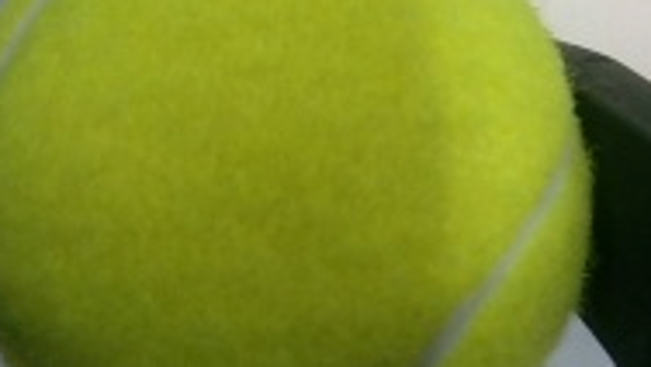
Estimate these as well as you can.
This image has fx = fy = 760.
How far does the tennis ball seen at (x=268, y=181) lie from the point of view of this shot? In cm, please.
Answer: 6.6cm.
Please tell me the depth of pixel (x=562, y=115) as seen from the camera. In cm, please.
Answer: 8.0cm.
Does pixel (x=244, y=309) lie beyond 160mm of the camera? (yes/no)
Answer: No.
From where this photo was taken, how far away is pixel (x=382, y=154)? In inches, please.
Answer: 2.7in.
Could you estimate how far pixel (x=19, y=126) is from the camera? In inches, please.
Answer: 2.7in.
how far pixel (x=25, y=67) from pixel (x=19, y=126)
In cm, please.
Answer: 0.6cm.
